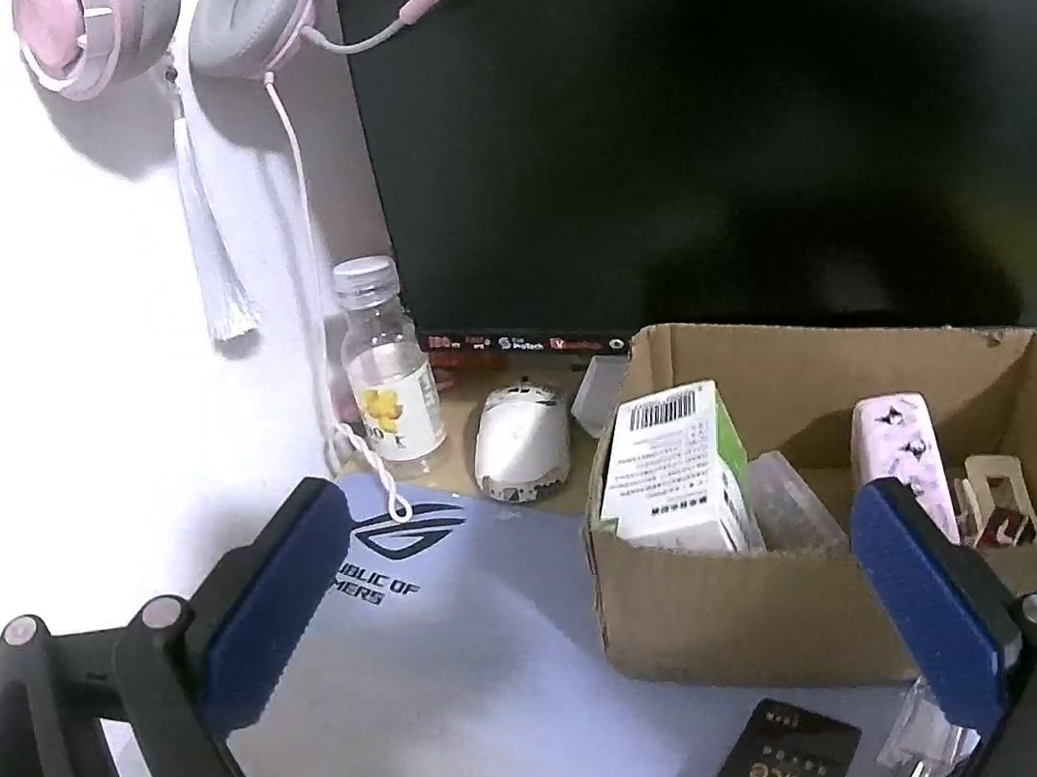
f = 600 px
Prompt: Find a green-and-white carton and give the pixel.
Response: 673,462

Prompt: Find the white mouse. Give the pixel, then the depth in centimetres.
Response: 520,443, 36 cm

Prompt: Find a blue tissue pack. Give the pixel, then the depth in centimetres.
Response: I can't find the blue tissue pack in this picture.

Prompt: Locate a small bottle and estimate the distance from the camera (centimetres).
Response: 388,385, 35 cm

